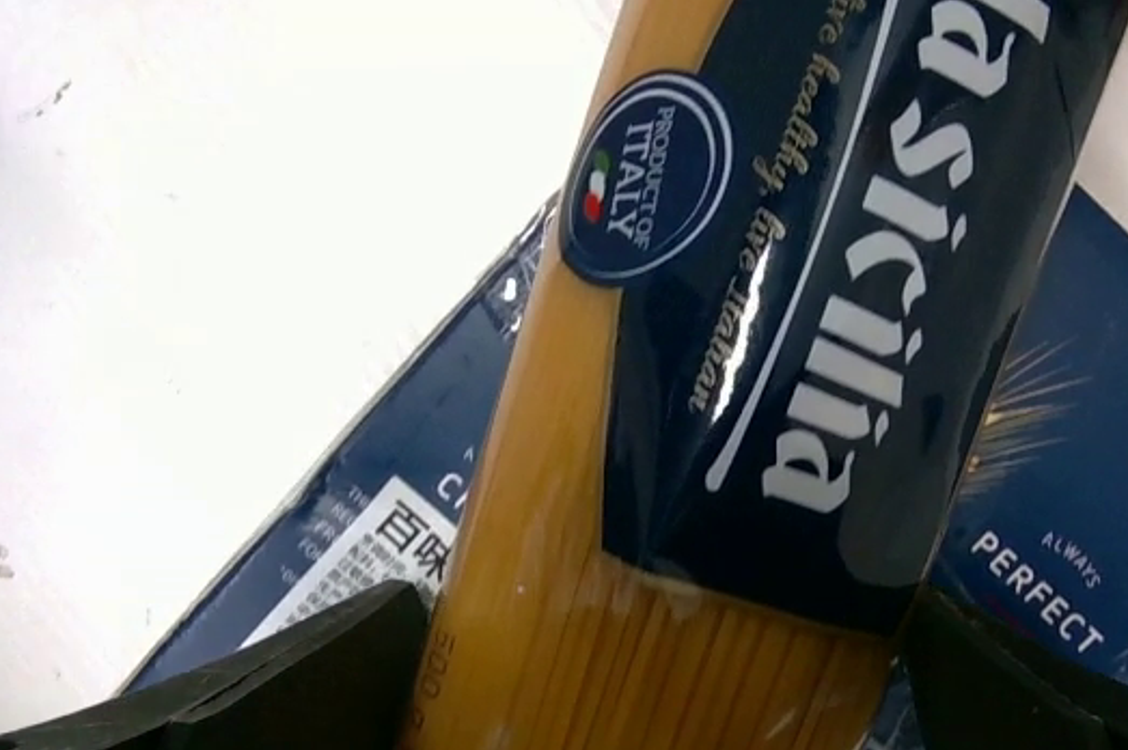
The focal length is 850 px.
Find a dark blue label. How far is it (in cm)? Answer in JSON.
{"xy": [824, 311], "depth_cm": 11.0}
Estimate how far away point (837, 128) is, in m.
0.108
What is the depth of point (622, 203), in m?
0.114
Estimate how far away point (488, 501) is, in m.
0.120
